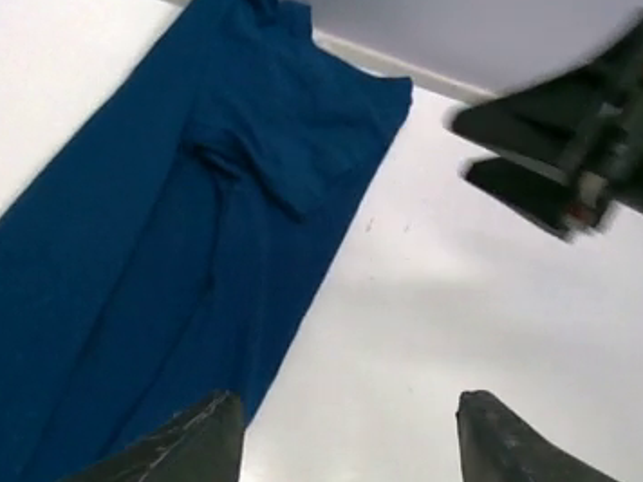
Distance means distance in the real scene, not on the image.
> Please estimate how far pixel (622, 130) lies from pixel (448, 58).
0.456 m
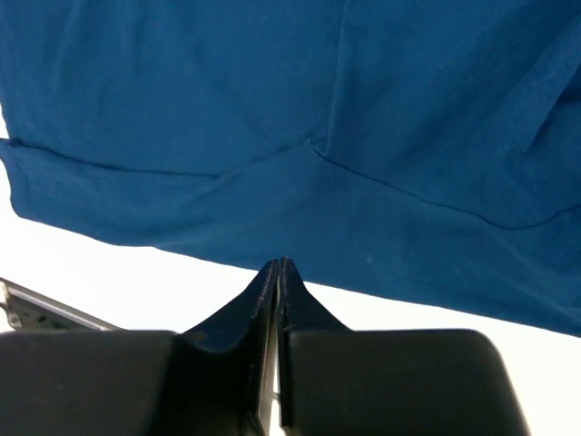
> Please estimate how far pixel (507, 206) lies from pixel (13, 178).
0.482 m
